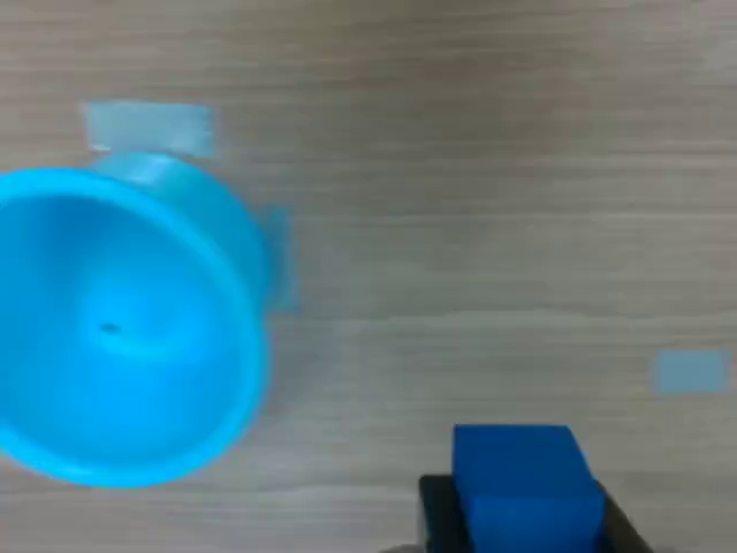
1. distance from camera to the point at (257, 354) in inches? Reply in plain English.
Relative to the camera, the point at (257, 354) sits at a depth of 7.9 inches.
2. Less than 4.8 inches from the camera: is that where the point at (729, 383) is?
No
3. Where along the depth axis is the point at (389, 164), counting from the camera in inches? Reply in plain English.
The distance from the camera to the point at (389, 164) is 10.0 inches.
4. I want to know how far the point at (603, 305) is from the camera. I need it in inches. Reply in plain English.
The point at (603, 305) is at a depth of 10.7 inches.
5. How far does the point at (129, 315) lie from the point of view of this shot in inches? Reply in plain English.
The point at (129, 315) sits 10.9 inches from the camera.
6. What is the distance between the camera and the point at (142, 262) in inches? Reply in plain English.
Relative to the camera, the point at (142, 262) sits at a depth of 10.5 inches.
7. Depth to the point at (218, 120), please. I need it in inches. Reply in plain English.
The photo places the point at (218, 120) at a depth of 9.9 inches.
